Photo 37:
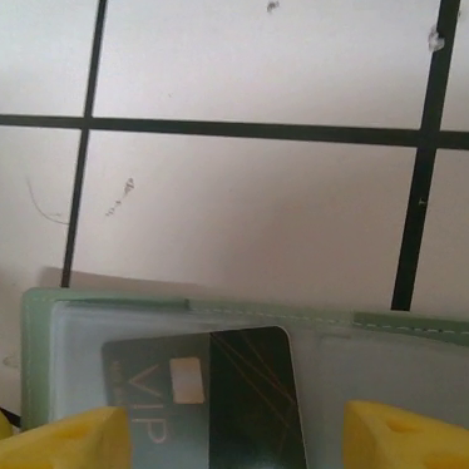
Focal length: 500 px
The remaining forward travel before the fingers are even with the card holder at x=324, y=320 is three centimetres.
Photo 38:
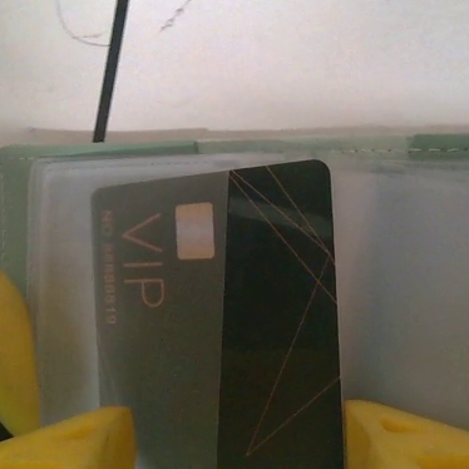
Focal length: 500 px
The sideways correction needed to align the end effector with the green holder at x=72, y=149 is four centimetres left.
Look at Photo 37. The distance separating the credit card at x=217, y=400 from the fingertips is three centimetres.
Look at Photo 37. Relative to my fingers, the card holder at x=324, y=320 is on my right.
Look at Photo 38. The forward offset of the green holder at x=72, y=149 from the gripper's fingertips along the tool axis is six centimetres.
